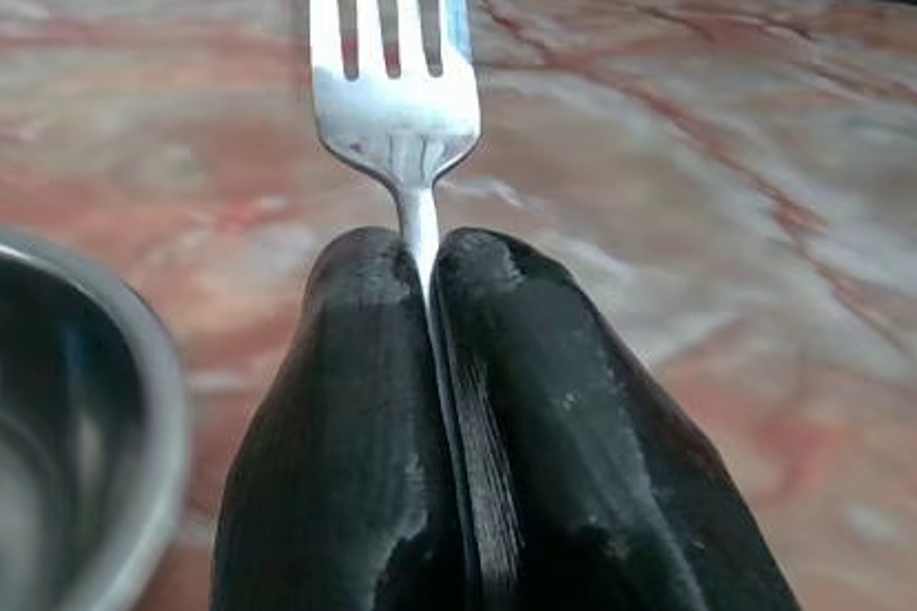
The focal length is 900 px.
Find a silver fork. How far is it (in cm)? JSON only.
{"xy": [408, 127], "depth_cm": 12.5}
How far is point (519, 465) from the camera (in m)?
0.064
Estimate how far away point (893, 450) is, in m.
0.258
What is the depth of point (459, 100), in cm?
12.8
